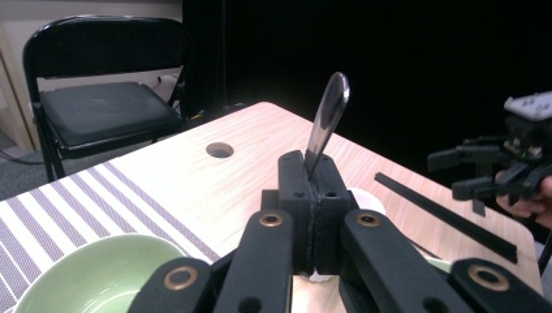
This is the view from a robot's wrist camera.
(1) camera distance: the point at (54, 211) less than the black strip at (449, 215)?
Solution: yes
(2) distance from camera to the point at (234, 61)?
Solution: 151.0cm
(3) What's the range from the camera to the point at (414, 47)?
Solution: 92.8cm
